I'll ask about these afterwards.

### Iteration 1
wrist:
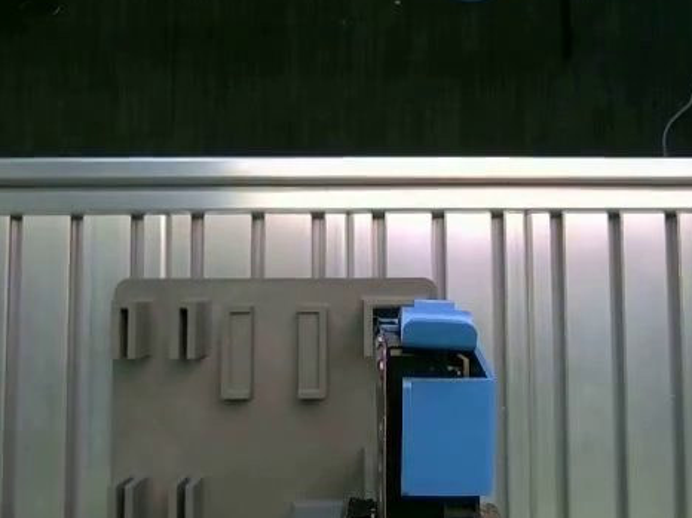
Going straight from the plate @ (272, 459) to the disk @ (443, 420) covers 27.5 cm.
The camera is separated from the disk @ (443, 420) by 11.9 cm.
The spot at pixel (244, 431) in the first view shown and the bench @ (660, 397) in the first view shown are 27.3 cm apart.
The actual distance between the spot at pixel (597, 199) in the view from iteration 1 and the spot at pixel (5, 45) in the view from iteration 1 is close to 127.9 cm.

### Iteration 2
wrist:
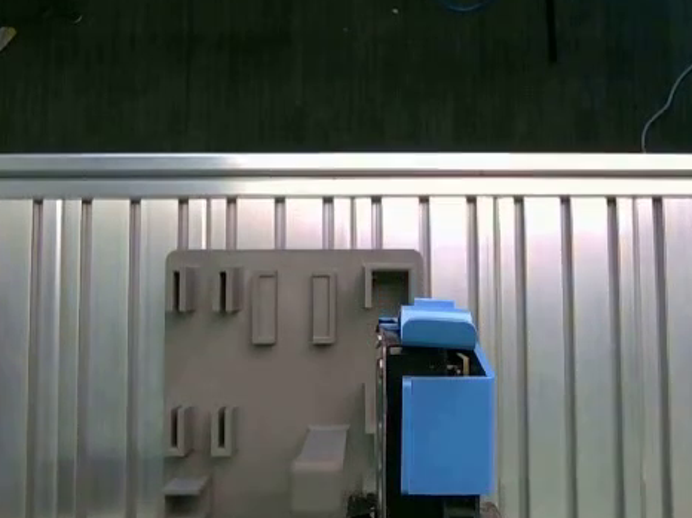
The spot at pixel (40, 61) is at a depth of 134.0 cm.
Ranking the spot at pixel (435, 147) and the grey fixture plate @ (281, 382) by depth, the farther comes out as the spot at pixel (435, 147).
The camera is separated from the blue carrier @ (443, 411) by 11.9 cm.
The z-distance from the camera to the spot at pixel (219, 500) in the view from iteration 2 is 46.4 cm.
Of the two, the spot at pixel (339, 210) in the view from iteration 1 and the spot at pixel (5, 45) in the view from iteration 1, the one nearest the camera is the spot at pixel (339, 210) in the view from iteration 1.
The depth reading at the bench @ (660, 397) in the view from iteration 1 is 37.3 cm.
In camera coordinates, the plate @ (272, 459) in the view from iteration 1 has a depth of 37.0 cm.
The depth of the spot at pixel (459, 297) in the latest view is 47.8 cm.
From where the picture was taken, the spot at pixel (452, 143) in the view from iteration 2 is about 128.9 cm away.
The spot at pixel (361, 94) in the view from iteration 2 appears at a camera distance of 130.3 cm.
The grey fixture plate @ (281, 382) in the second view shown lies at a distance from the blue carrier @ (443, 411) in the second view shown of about 36.2 cm.
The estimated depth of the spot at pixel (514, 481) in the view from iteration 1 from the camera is 37.2 cm.
